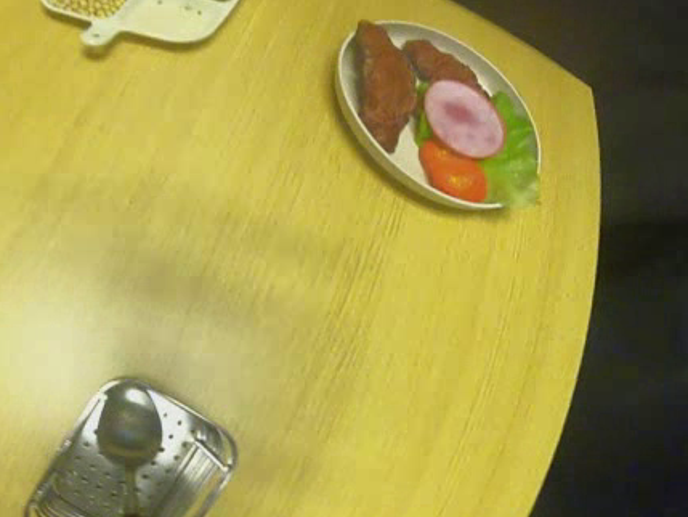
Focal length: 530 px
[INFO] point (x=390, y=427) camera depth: 35 centimeters
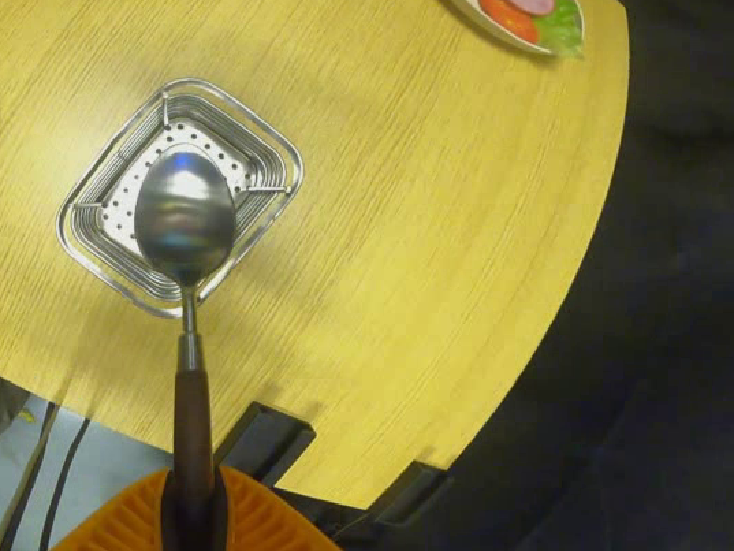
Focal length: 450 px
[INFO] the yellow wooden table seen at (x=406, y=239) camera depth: 32 centimeters
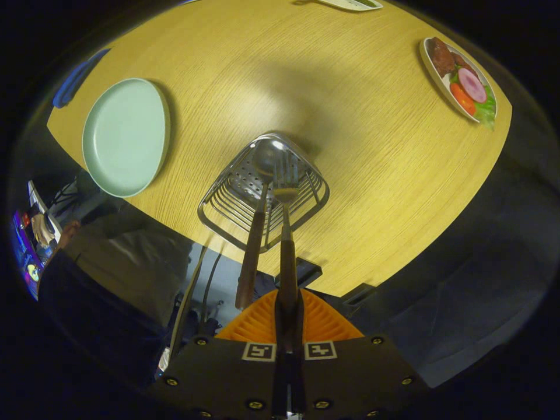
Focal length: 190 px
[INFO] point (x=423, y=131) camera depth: 19 centimeters
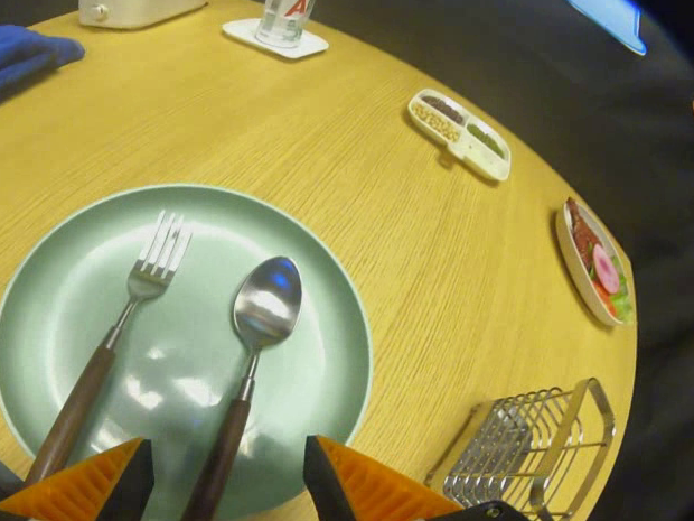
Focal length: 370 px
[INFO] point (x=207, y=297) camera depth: 20 centimeters
